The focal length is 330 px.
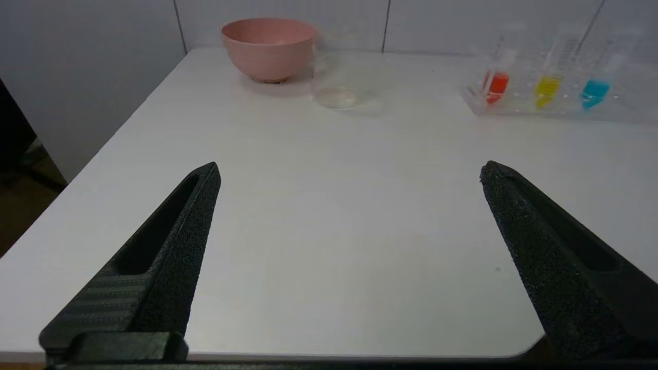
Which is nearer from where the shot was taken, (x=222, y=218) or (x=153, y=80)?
(x=222, y=218)

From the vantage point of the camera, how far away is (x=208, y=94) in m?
0.509

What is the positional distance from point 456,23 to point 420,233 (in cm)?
51.2

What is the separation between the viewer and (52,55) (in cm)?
67.7

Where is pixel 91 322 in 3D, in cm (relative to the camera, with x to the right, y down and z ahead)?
(-4.5, 2.7, 6.3)

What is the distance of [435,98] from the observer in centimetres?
51.0

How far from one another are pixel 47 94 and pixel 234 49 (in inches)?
21.59

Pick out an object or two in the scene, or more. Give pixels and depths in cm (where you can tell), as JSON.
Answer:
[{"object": "beaker", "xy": [333, 77]}, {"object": "red tube", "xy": [495, 82], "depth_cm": 47.8}]

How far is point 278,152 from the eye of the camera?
0.402 m

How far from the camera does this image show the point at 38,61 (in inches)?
27.02

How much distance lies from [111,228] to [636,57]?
0.930 metres

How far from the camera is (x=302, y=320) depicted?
0.810ft

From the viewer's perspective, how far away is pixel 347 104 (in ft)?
1.613

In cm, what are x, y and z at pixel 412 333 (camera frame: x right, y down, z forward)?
(6.4, 11.1, 24.2)

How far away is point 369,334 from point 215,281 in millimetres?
129

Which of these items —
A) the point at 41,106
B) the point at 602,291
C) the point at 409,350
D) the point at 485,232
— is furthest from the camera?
the point at 41,106

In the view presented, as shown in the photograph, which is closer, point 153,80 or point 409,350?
point 409,350

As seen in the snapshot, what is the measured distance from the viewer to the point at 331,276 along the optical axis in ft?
0.907
